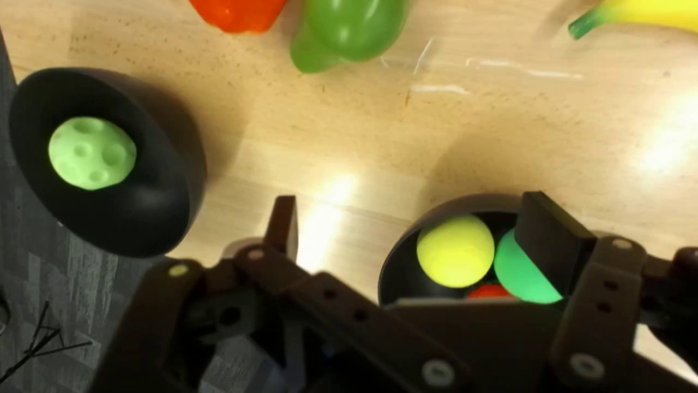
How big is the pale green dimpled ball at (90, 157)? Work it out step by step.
Real size ≈ 6.5 cm
Opposite edges: (82, 189), (100, 118)
Size in the image = √((100 − 82)² + (189 − 118)²) = 73 px
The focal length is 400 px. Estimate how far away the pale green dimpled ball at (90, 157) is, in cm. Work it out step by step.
Depth = focal length × real size / size in the image = 400 × 6.5 / 73 = 35.6 cm
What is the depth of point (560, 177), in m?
0.304
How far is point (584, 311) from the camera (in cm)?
8.4
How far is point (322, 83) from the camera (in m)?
0.316
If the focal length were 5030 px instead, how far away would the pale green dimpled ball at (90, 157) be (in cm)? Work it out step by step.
Depth = focal length × real size / size in the image = 5030 × 6.5 / 73 = 447.9 cm
